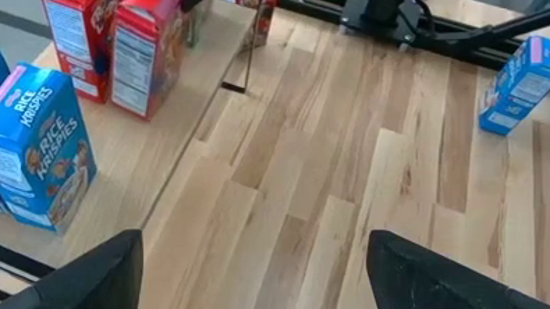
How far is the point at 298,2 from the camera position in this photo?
2.689 feet

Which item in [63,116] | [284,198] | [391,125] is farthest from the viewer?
[391,125]

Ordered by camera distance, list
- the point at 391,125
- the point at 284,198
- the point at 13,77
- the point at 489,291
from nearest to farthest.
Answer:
the point at 489,291 < the point at 13,77 < the point at 284,198 < the point at 391,125

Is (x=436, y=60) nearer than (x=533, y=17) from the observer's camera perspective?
No

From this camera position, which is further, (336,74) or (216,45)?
(336,74)

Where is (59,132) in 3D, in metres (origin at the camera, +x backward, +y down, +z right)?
(-0.312, -0.016, -0.157)

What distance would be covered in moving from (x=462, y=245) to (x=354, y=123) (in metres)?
0.22

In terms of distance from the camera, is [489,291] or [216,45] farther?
[216,45]

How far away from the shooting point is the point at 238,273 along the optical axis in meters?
0.52

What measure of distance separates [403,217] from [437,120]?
7.65 inches

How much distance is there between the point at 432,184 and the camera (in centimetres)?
64.5

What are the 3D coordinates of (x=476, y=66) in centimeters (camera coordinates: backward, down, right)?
(-81.0, -14.8, 33.6)

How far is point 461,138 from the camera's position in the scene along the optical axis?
705 millimetres

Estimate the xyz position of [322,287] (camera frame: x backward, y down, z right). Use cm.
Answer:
(-52.9, 15.5, 5.3)

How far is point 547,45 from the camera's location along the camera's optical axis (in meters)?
0.65

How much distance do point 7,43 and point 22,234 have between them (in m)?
1.77

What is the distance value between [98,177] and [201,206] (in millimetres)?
186

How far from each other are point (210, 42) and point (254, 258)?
25.9 centimetres

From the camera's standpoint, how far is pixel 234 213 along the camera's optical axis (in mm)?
566

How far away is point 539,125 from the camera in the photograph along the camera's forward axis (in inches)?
29.42

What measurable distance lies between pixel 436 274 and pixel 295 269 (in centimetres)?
46.7

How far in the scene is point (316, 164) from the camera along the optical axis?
2.074 feet

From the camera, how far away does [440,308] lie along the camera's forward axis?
3.14 inches
